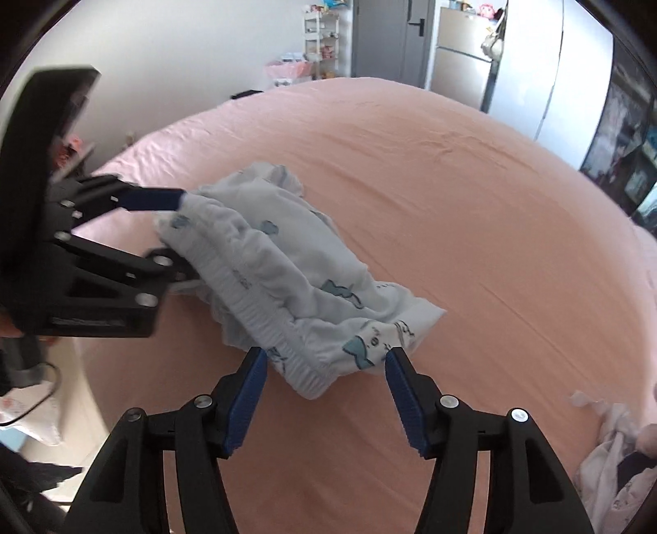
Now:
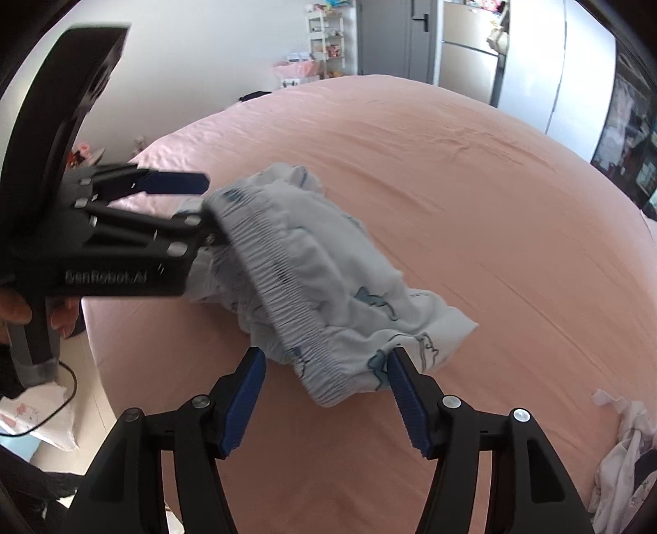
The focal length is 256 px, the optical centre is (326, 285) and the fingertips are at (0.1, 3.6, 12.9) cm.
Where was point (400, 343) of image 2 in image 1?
[377, 329]
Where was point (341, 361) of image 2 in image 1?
[318, 351]
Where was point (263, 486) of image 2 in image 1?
[237, 471]
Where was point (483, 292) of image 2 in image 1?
[453, 284]
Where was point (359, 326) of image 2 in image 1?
[327, 315]
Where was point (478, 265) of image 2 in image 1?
[451, 261]
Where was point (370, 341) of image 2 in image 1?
[340, 328]
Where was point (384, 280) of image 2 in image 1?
[351, 273]
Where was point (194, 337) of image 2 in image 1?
[172, 327]
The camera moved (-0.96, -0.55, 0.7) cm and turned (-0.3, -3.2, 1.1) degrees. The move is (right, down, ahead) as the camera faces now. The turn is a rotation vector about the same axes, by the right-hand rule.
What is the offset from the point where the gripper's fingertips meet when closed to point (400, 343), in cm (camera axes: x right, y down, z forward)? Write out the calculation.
Same point in image 1: (377, 329)
Lens distortion: too large to triangulate
Depth by eye ~ 12.9 cm
Right of the camera ~ 3.9 cm
Down from the camera ~ 3.1 cm
From the fingertips = (right, down, depth) - fingertips = (3.9, 3.1, 12.9) - (0.1, 3.6, 12.9) = (3.8, -0.5, 0.0) cm
Would closing now pinch that exact spot? maybe
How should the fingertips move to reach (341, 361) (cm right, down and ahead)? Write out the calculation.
Same point in image 1: (318, 351)
Lens distortion: too large to triangulate
Depth by eye ~ 12.4 cm
Right of the camera = (x - centre x) * depth / focal length = (341 - 326) * 12.4 / 256 = 0.7 cm
Down from the camera = (y - centre y) * depth / focal length = (361 - 285) * 12.4 / 256 = 3.7 cm
From the fingertips = (right, down, depth) - fingertips = (0.7, 3.7, 12.4) - (0.1, 3.6, 12.9) = (0.6, 0.1, -0.5) cm
Would closing now pinch that exact spot? yes
